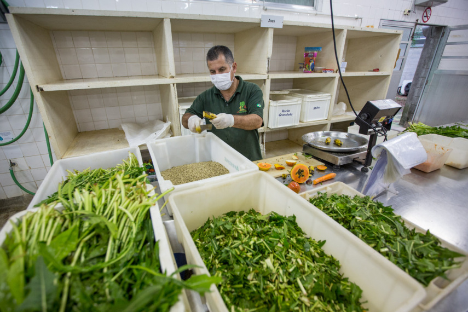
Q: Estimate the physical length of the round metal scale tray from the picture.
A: 36.1 centimetres
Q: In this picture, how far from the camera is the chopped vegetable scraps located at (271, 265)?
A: 65.5 centimetres
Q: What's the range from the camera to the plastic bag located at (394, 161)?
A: 89.1 centimetres
